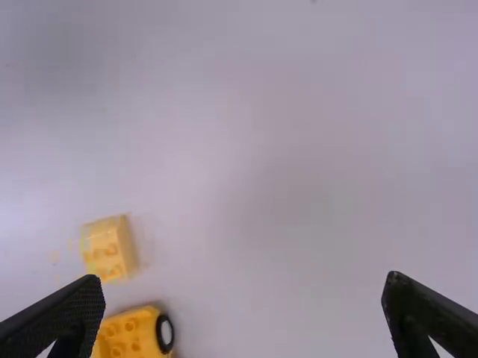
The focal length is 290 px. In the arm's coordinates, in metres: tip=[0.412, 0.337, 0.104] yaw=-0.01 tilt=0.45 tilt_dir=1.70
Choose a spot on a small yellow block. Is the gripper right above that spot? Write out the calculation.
Small yellow block: pixel (107, 246)
Spot straight below the gripper: (254, 225)
Offset right in the picture: about -0.110 m
Offset up in the picture: about -0.014 m
Picture right, in the arm's axes = (cos(yaw), sin(yaw)) = (cos(-0.01), sin(-0.01)) = (1.000, -0.010)
Picture up, in the arm's axes = (-sin(yaw), cos(yaw)) = (0.010, 1.000)
Move = offset right * picture right + offset up * picture up = -0.110 * (1.000, -0.010) + (-0.014) * (0.010, 1.000) = (-0.110, -0.013) m
New position = tip + move = (0.412, 0.337) + (-0.110, -0.013) = (0.302, 0.324) m
Length of the move = sqrt((-0.110)^2 + (-0.013)^2) = 0.111 m
Lined up (within 0.02 m)? 0.111 >= 0.02, so no
